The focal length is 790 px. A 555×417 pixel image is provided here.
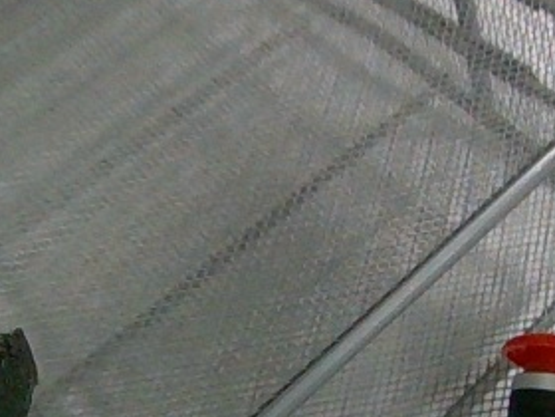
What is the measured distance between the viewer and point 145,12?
0.429 meters

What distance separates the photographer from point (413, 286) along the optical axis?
8.74 inches

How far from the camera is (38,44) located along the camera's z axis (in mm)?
427

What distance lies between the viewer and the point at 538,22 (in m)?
0.288

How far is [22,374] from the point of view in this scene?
99mm
